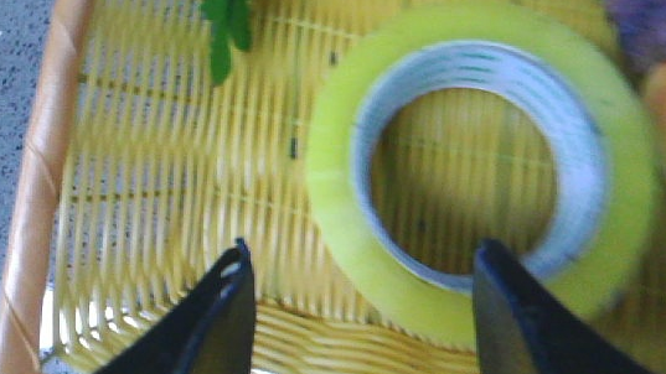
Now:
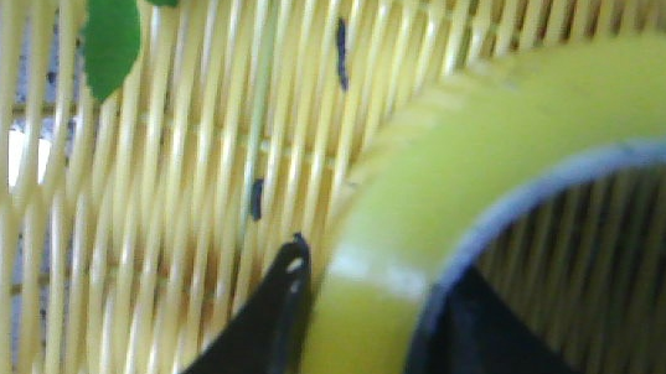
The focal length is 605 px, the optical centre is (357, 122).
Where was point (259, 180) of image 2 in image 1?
[294, 139]
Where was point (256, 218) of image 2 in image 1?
[293, 159]
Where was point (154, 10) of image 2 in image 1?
[237, 53]
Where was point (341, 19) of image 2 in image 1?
[332, 51]
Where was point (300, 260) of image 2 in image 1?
on the gripper
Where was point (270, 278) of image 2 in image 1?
on the gripper
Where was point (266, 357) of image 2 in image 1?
on the gripper
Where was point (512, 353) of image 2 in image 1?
on the gripper
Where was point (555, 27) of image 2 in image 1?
hidden
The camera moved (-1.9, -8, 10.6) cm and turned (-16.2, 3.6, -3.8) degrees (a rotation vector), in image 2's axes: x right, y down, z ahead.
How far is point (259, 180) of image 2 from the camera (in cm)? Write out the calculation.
Match in image 1: (294, 139)
Lens distortion: small
With the camera's turn undone = (294, 139) rotated by (16.2, -3.6, 3.8) degrees = (257, -42)
Parallax in y = -42 − 180 = -222 px
Pixels from centre = -42 − 122 = -164 px
Depth = (focal length × move down − pixels from centre × move ahead) / parallax = (605 × (-8) − (-164) × 10.6) / (-222) = (-4840 − (-1738.4)) / (-222) = -3101.6 / (-222) = 14.0 cm
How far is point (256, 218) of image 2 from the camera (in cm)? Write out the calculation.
Match in image 1: (293, 159)
Lens distortion: small
With the camera's turn undone = (293, 159) rotated by (16.2, -3.6, 3.8) degrees = (255, -21)
Parallax in y = -21 − 218 = -239 px
Pixels from centre = -21 − 122 = -143 px
Depth = (focal length × move down − pixels from centre × move ahead) / parallax = (605 × (-8) − (-143) × 10.6) / (-239) = (-4840 − (-1515.8)) / (-239) = -3324.2 / (-239) = 13.9 cm
